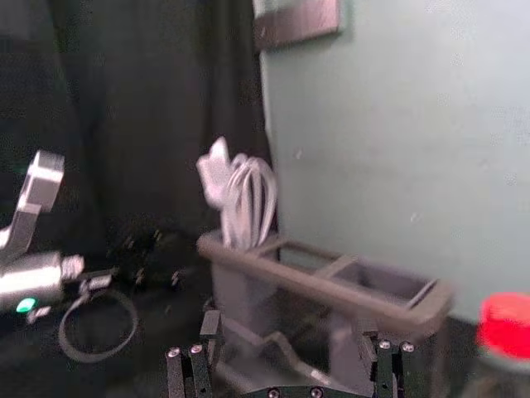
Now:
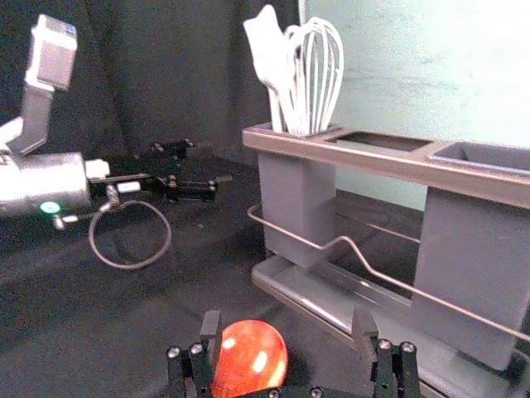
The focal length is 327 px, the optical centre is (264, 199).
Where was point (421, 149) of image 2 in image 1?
[325, 268]
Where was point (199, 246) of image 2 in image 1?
[164, 331]
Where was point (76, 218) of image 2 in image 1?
[48, 310]
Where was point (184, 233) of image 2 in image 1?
[150, 317]
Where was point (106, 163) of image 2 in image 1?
[82, 259]
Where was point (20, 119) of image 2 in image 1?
[8, 231]
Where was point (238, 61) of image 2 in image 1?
hidden
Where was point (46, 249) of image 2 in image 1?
[15, 337]
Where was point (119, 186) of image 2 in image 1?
[91, 281]
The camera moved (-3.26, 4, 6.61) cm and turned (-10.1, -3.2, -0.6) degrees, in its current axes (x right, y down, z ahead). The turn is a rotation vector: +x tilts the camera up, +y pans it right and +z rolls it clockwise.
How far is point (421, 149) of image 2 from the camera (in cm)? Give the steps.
In image 1: (325, 268)
Lens distortion: small
With the camera's turn undone = (325, 268) rotated by (10.1, 3.2, 0.6) degrees = (342, 211)
Shift in x = 342 - 421 = -79 px
Pixels from centre = 342 - 264 = 78 px
Depth = (focal length * move right - pixels from centre * move ahead) / shift = (327 * (-3.26) - 78 * 6.61) / (-79) = (-1066.02 - 515.58) / (-79) = -1581.6 / (-79) = 20.0 cm
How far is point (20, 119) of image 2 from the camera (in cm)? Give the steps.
In image 1: (8, 231)
Lens distortion: small
With the camera's turn undone = (8, 231) rotated by (10.1, 3.2, 0.6) degrees = (36, 171)
Shift in y = 171 - 119 = 52 px
Pixels from centre = 171 - 199 = -28 px
Depth = (focal length * move down - pixels from centre * move ahead) / shift = (327 * 4 - (-28) * 6.61) / 52 = (1308 - (-185.08)) / 52 = 1493.08 / 52 = 28.7 cm
